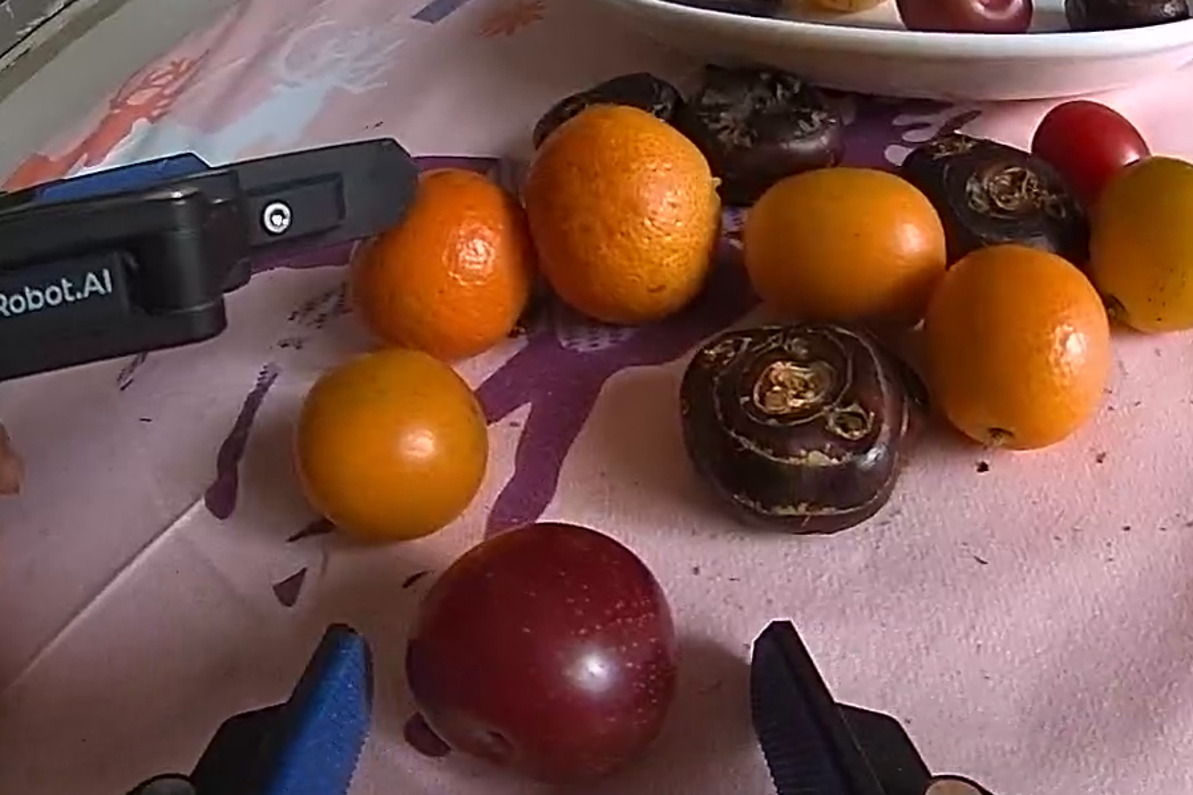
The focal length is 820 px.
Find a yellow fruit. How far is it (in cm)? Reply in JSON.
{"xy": [1168, 238], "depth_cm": 12.5}
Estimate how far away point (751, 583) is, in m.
0.137
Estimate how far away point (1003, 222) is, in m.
0.149
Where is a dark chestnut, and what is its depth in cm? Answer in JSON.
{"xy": [792, 418], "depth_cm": 13.1}
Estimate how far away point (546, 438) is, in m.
0.170
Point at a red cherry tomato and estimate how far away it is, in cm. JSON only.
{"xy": [1087, 142], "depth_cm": 15.4}
